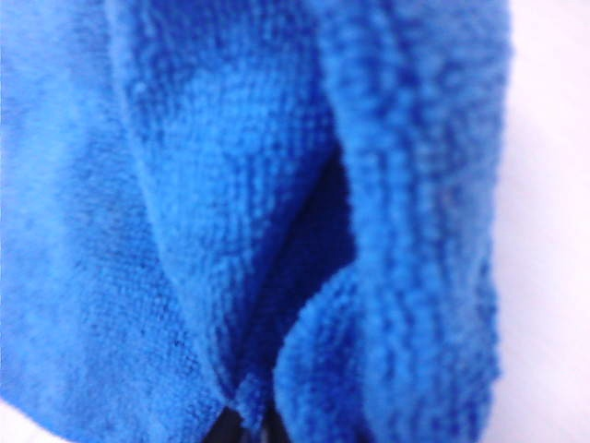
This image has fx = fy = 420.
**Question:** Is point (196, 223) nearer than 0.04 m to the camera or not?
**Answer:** no

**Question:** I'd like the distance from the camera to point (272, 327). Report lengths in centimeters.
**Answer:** 8.7

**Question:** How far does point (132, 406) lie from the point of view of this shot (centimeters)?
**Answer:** 10.9

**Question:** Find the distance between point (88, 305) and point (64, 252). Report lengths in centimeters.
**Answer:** 1.7

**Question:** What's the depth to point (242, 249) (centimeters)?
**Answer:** 7.7

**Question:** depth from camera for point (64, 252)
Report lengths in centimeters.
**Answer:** 11.9

